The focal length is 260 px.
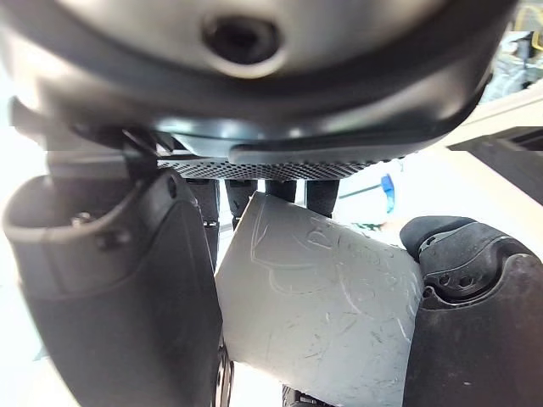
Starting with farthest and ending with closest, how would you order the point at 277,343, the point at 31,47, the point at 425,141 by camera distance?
the point at 277,343
the point at 425,141
the point at 31,47

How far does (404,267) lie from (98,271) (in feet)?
0.299

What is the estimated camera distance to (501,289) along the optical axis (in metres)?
0.069

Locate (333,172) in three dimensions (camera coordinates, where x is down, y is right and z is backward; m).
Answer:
(-0.012, 0.019, -0.076)

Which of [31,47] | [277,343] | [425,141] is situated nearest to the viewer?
[31,47]

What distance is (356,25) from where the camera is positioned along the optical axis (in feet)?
0.137

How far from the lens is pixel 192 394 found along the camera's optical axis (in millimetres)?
60

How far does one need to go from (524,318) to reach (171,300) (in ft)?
0.277

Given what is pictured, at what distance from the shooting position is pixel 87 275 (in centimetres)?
4.4

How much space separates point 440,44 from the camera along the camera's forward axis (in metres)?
0.045

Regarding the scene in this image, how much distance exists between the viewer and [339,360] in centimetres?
8.1

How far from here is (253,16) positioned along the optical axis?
1.59 inches

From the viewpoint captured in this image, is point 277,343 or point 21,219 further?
point 277,343

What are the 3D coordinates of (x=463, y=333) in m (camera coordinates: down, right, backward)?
(0.034, 0.054, -0.070)

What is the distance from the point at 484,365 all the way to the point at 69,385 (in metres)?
0.093

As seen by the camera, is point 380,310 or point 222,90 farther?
point 380,310

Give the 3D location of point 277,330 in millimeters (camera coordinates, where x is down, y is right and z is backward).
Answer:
(38, 2, -82)

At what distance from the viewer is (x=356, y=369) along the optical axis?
8.1cm

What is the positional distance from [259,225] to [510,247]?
7.6 cm

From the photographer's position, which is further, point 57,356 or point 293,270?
point 293,270

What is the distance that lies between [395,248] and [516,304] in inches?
1.46

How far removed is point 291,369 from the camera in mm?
80
